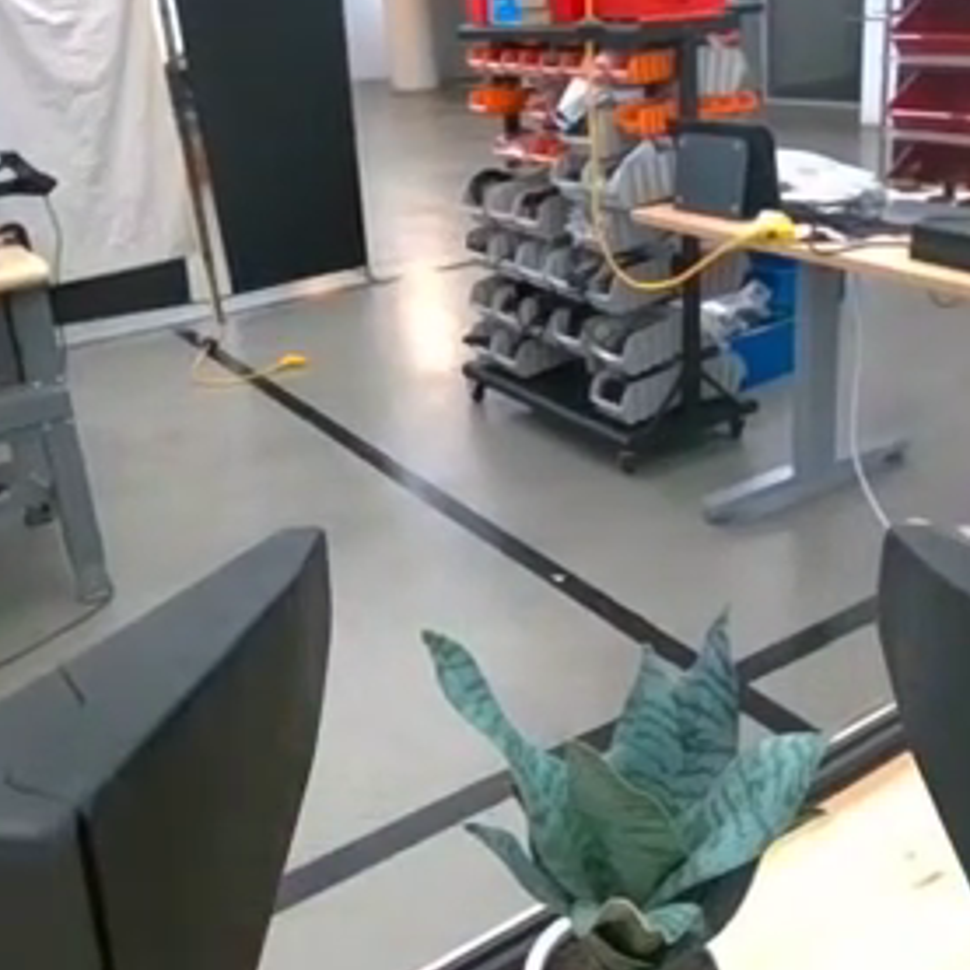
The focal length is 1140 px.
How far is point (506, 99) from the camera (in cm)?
353.5
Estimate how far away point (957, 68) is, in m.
5.04
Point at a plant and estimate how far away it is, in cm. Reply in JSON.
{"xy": [660, 814], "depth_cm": 44.6}
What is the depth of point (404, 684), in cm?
238.3
